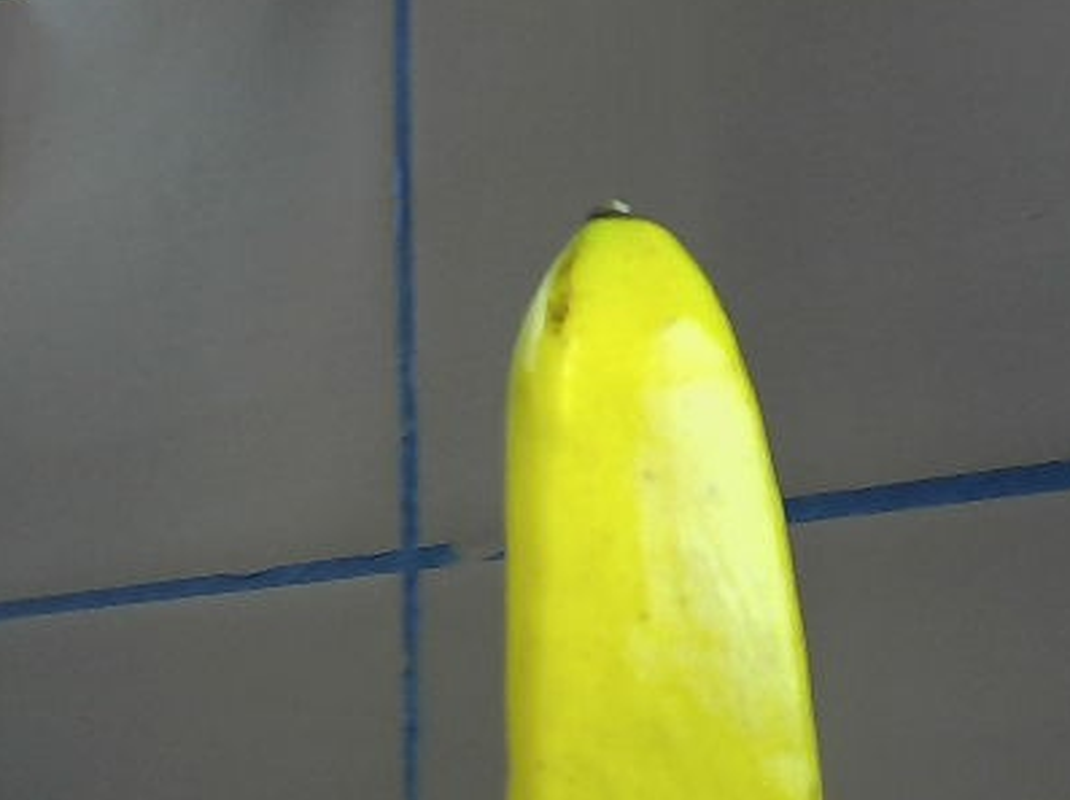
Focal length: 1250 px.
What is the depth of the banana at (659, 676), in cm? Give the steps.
Physical size ≈ 2.8 cm
Endpoints: (508, 676), (807, 676)
Size in pixels = 807 - 508 = 299 px
Distance = focal length × physical size / size in pixels = 1250 × 2.8 / 299 = 11.7 cm
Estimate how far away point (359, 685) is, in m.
0.55
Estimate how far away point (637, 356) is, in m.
0.12
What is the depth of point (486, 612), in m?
0.52
